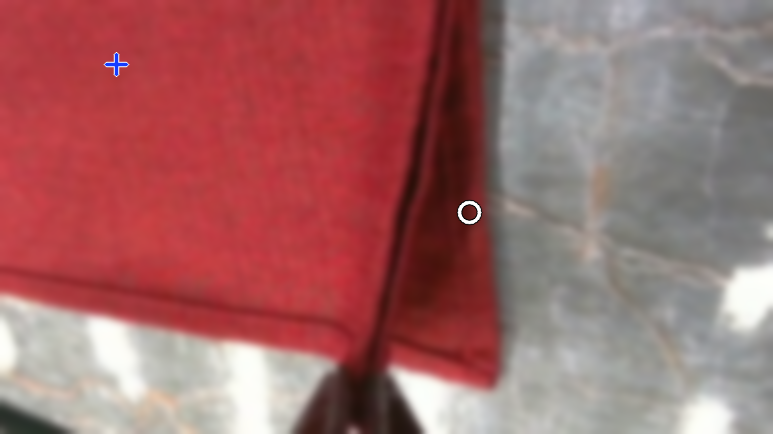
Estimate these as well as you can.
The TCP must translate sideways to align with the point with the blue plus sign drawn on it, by 5.8 centimetres left.
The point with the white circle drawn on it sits 4.3 centimetres from the gripper's fingertips.
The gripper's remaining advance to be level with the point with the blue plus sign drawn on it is 7.3 centimetres.
